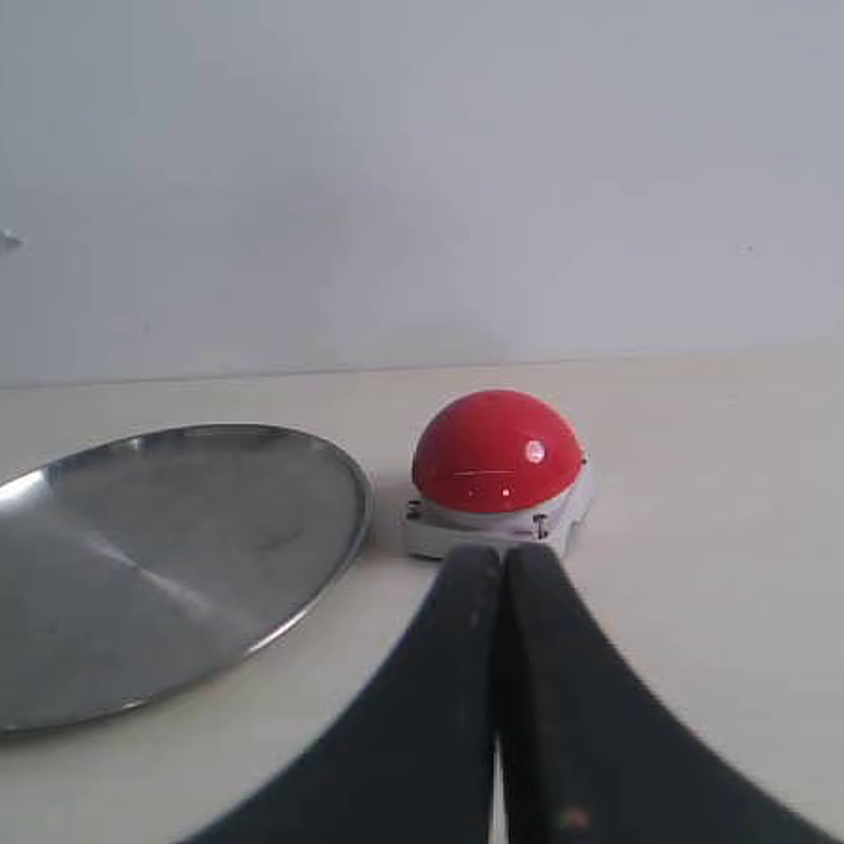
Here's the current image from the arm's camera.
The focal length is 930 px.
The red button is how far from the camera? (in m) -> 0.465
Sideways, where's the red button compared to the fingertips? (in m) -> 0.004 right
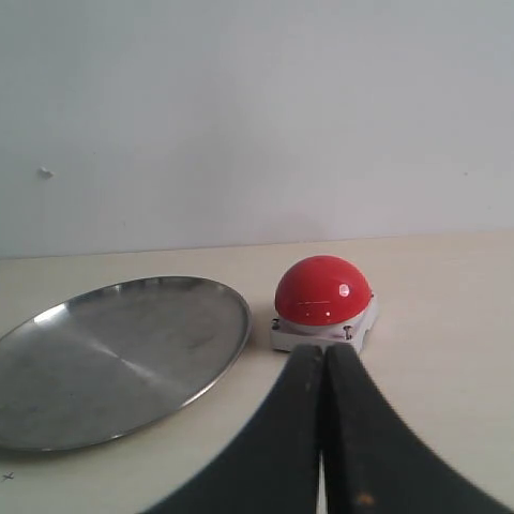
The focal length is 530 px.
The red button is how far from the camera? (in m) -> 0.465
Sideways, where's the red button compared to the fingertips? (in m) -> 0.006 right
